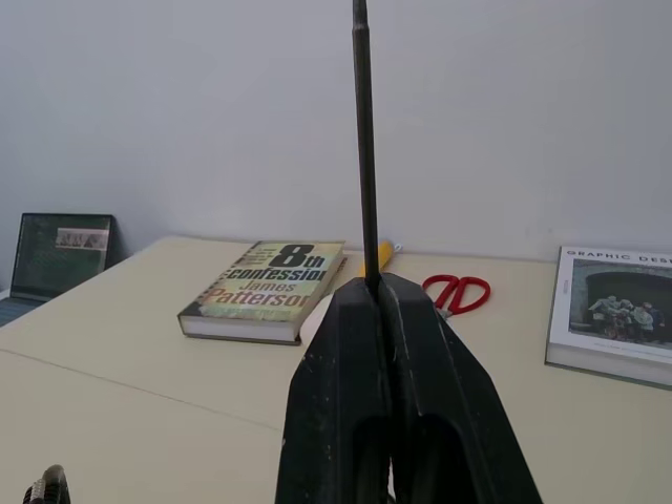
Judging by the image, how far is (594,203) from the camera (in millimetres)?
542

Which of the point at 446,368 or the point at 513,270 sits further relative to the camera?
the point at 513,270

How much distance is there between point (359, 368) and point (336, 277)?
56.8cm

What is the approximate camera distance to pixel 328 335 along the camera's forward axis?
2.84 inches

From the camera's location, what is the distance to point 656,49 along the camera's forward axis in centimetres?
44.9

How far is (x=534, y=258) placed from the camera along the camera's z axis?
1.983 ft

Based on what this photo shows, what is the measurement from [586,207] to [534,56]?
0.210m

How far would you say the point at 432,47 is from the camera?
54.0 centimetres

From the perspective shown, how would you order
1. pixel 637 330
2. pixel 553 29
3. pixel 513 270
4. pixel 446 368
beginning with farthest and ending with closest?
1. pixel 513 270
2. pixel 553 29
3. pixel 637 330
4. pixel 446 368

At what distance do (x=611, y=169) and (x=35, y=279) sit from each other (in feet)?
4.019

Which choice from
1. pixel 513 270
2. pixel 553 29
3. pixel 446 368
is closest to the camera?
pixel 446 368

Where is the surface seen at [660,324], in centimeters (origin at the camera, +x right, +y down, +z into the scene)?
(33.2, 7.7, 40.6)

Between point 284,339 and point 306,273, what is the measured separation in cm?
12.3

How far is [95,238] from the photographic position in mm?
957

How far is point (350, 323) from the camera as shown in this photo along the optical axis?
0.238ft

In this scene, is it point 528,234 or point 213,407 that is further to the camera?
point 528,234

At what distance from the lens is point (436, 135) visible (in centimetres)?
58.5

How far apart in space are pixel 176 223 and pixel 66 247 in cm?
34.1

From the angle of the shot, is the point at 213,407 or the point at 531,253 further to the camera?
the point at 531,253

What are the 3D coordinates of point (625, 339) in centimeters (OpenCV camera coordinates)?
(28.7, 8.9, 39.3)

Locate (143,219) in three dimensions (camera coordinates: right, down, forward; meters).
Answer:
(-0.419, -0.064, 0.914)

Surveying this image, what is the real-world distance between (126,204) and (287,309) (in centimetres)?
59.5

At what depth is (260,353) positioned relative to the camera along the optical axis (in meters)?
0.492
